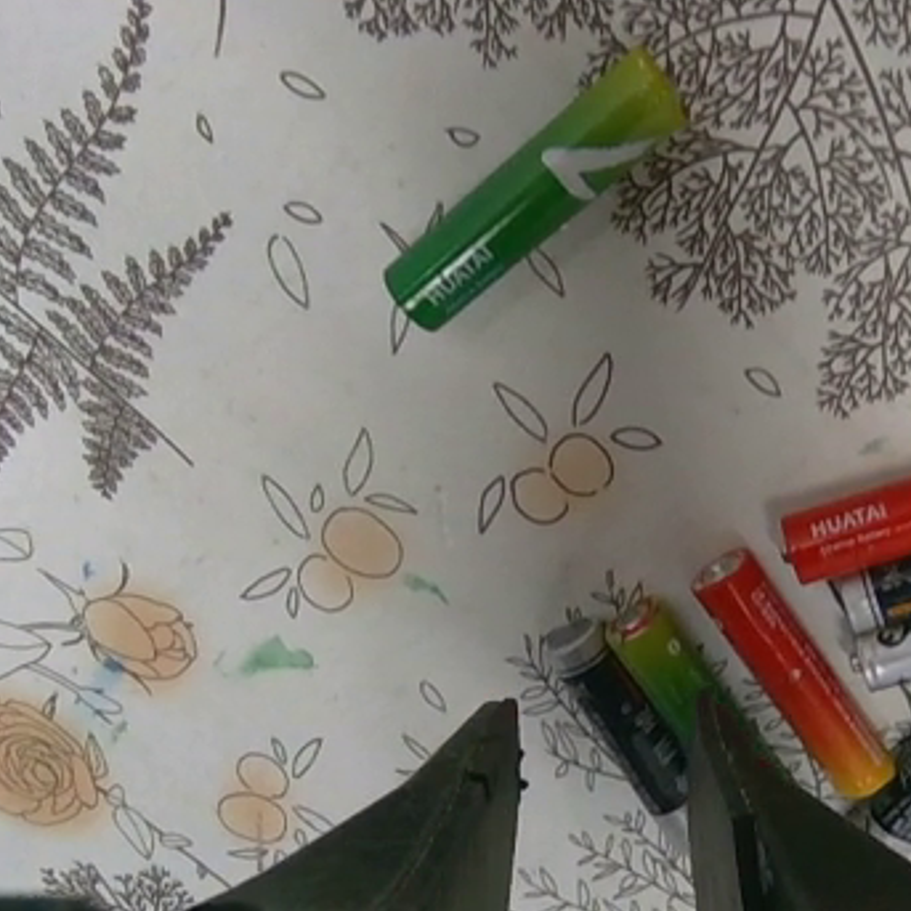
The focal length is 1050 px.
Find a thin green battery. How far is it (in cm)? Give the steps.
Location: (625, 112)
Edges: (400, 303), (667, 80)
Span in pixels = √((667 - 400)² + (303 - 80)²) = 348 px
Real span ≈ 4.2 cm
Depth = focal length × real span / span in pixels = 1050 × 4.2 / 348 = 12.7 cm
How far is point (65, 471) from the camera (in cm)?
15.9
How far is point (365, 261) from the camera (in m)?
0.141
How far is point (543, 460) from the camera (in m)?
0.151
